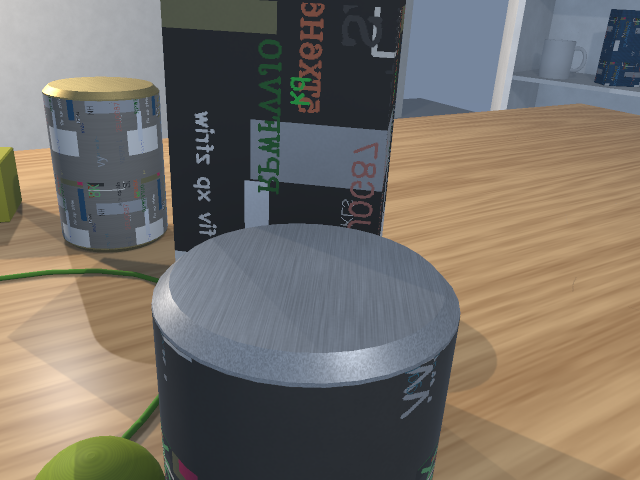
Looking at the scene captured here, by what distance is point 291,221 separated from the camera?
7.09 inches

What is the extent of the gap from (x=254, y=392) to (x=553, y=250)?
382 millimetres

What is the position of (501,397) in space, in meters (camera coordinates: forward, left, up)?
(0.271, -0.087, -0.075)

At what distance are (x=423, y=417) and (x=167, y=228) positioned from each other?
339mm

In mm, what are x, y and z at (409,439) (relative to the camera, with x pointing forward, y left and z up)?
(122, -19, -43)

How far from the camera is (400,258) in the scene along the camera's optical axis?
0.149m

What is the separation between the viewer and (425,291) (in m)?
0.133

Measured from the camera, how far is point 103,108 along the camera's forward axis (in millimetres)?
353

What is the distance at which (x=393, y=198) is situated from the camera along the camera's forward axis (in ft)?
1.743

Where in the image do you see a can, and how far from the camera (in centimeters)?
(107, 161), 36.6 centimeters

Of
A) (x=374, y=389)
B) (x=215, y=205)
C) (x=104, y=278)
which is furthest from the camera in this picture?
(x=104, y=278)

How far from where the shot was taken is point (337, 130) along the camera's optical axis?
0.166m

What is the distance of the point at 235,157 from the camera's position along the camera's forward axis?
17.5 centimetres

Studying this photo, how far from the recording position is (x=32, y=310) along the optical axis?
1.054 feet

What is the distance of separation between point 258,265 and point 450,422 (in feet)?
0.505

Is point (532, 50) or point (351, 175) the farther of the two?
point (532, 50)

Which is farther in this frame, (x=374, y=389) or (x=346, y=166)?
(x=346, y=166)

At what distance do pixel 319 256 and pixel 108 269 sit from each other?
25.7 centimetres
